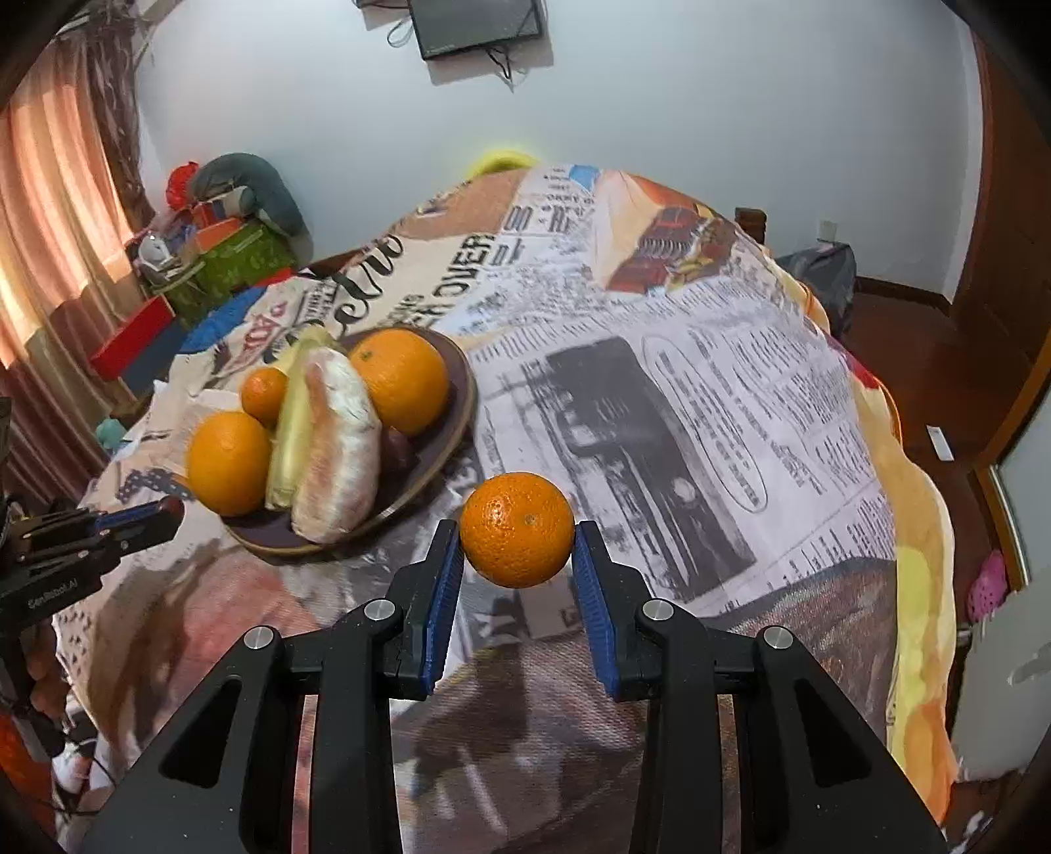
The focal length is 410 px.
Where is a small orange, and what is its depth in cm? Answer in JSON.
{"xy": [516, 529], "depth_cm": 10.5}
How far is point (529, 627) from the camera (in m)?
0.150
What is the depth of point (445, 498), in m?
0.202
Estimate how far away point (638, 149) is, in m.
1.082
